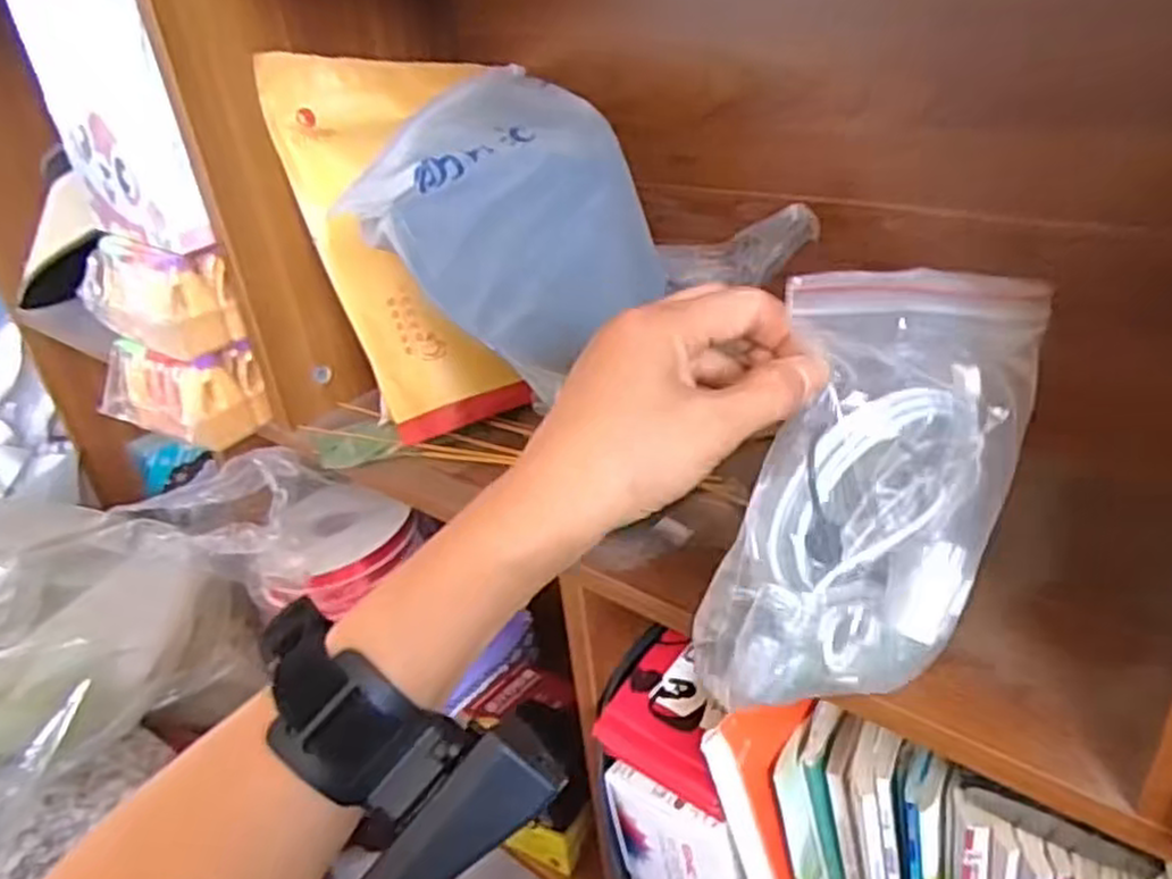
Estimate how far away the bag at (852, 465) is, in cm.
34.4
